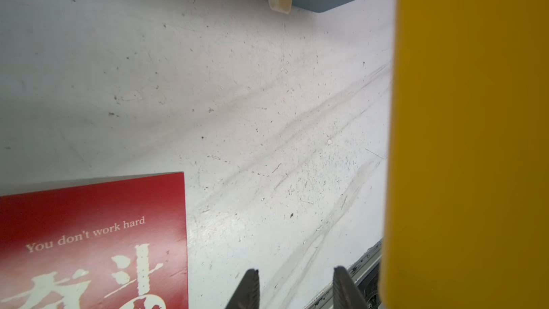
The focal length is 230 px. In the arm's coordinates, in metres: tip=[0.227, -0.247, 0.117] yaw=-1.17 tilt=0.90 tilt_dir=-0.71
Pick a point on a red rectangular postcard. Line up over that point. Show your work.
Red rectangular postcard: pixel (72, 275)
Where the gripper would land: (187, 213)
Gap right in the image ~ -0.060 m
Gap up in the image ~ -0.014 m
Image right, in the arm's axes = (cos(yaw), sin(yaw)) = (cos(-1.17), sin(-1.17)) = (0.390, -0.921)
Image up, in the arm's axes = (-sin(yaw), cos(yaw)) = (0.921, 0.390)
Move = gap right * image right + gap up * image up = -0.060 * (0.390, -0.921) + (-0.014) * (0.921, 0.390) = (-0.036, 0.050) m
New position = tip + move = (0.227, -0.247) + (-0.036, 0.050) = (0.191, -0.197) m
Distance to move = sqrt((-0.036)**2 + 0.050**2) = 0.062 m
Lined up to begin with (within 0.02 m)? 0.062 >= 0.02, so no
